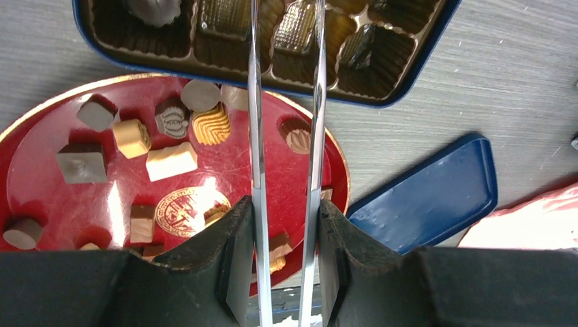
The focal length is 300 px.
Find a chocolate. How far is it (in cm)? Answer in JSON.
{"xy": [79, 157], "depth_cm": 19.9}
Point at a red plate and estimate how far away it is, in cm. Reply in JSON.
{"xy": [81, 211], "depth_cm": 25.1}
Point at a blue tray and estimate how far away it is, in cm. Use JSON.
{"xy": [440, 197], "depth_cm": 38.0}
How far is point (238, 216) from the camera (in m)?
0.112
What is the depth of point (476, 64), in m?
0.264
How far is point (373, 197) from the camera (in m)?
0.338
